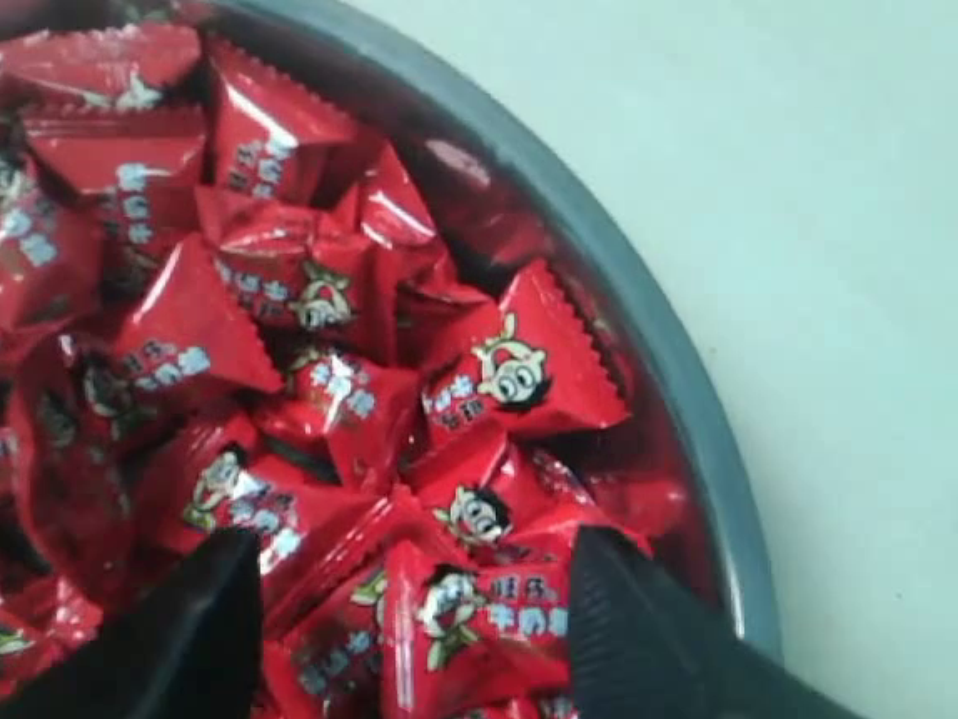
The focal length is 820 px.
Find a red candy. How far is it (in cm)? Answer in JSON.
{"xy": [344, 409], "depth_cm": 14.2}
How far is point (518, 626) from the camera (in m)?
0.124
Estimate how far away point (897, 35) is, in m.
0.184
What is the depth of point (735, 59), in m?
0.180
